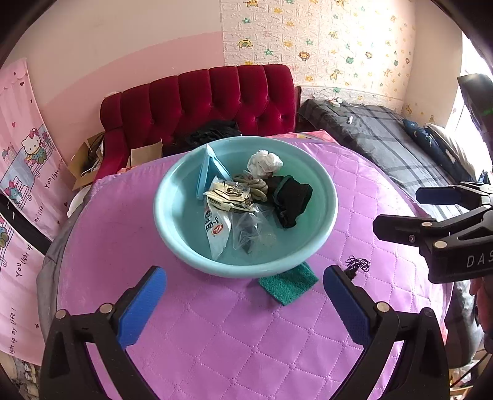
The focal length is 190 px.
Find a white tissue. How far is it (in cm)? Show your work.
Position in the image: (262, 164)
Edge pixels: (250, 173), (276, 155)
Span in pixels = √((276 − 250)² + (173 − 155)²) = 32 px
Physical span ≈ 5.6 cm
Distance from the camera = focal length × physical span / span in pixels = 190 × 5.6 / 32 = 33.2 cm
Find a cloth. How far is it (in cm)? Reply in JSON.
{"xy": [286, 286], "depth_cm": 26.1}
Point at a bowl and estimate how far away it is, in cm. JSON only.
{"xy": [178, 213], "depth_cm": 29.9}
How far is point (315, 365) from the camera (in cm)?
18.9
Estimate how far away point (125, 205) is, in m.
0.372
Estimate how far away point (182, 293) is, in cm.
26.7
